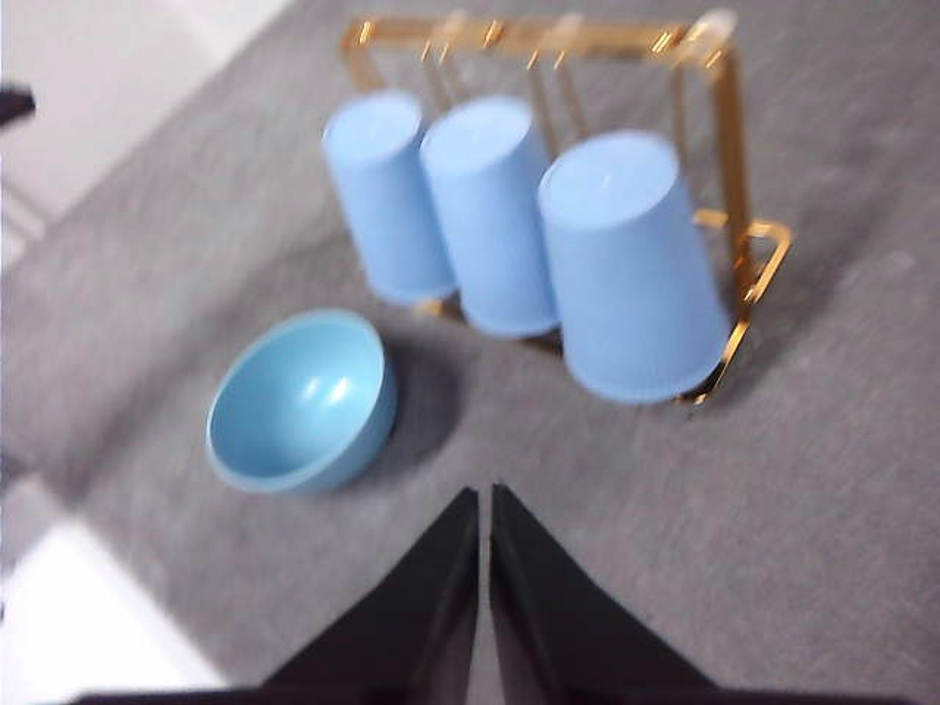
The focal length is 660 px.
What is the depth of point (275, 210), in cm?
61.8
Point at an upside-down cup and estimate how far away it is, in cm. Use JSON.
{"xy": [632, 265], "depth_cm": 26.5}
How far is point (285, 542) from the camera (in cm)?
40.6
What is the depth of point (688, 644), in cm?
29.4
